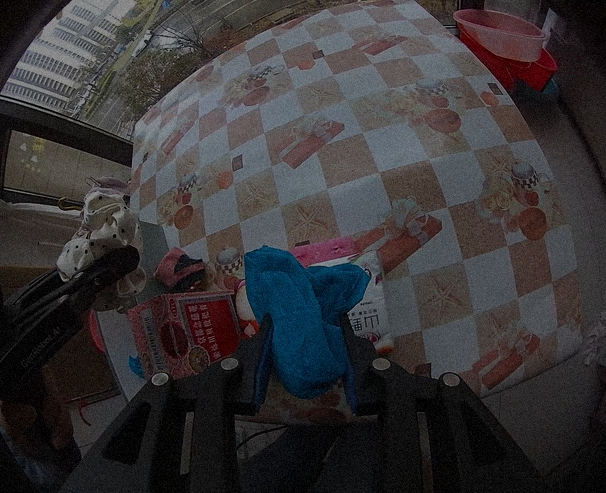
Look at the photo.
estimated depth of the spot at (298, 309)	4.0 inches
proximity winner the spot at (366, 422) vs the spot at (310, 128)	the spot at (366, 422)
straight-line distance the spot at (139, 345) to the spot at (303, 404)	8.2 inches
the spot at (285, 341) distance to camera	3.7 inches
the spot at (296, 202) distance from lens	11.4 inches
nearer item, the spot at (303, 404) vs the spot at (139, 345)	the spot at (139, 345)
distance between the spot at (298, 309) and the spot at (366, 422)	9.4 inches
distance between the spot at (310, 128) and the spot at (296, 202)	4.3 inches
